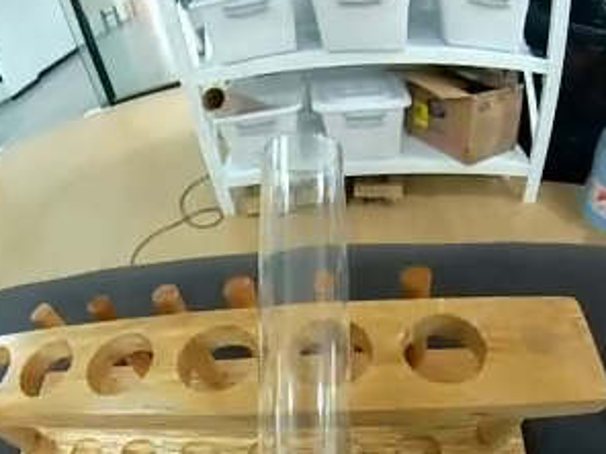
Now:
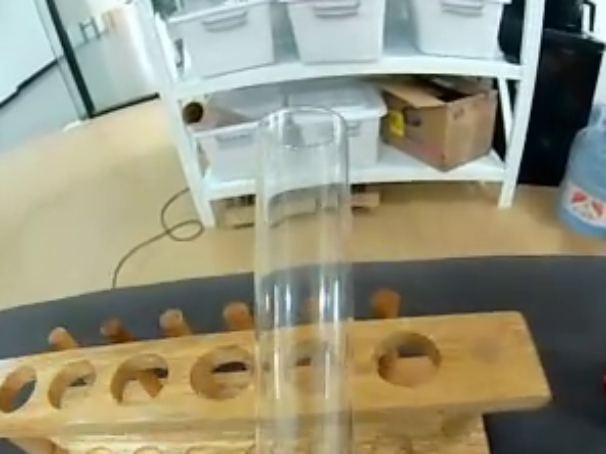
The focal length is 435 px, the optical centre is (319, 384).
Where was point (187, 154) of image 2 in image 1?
[207, 141]
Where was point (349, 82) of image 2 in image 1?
[372, 72]
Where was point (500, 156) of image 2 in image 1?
[525, 151]
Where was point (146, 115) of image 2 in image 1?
[167, 102]
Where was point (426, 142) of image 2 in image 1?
[451, 134]
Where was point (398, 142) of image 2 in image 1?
[422, 133]
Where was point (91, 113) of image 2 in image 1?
[111, 100]
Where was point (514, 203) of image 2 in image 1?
[539, 199]
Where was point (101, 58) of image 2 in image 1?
[123, 46]
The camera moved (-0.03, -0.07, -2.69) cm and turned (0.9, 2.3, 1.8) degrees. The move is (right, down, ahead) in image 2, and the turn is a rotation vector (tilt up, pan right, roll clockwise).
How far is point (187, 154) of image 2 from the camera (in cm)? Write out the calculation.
In image 1: (207, 141)
Lens distortion: too large to triangulate
Depth ~ 125.1 cm
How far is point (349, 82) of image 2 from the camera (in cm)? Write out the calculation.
In image 1: (372, 72)
Lens distortion: too large to triangulate
Depth ~ 126.7 cm
